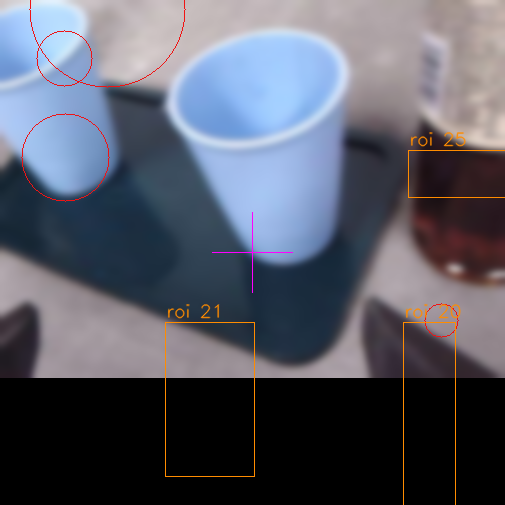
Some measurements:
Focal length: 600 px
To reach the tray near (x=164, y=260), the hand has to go left.
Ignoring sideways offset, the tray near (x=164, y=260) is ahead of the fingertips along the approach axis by 20.5 cm.
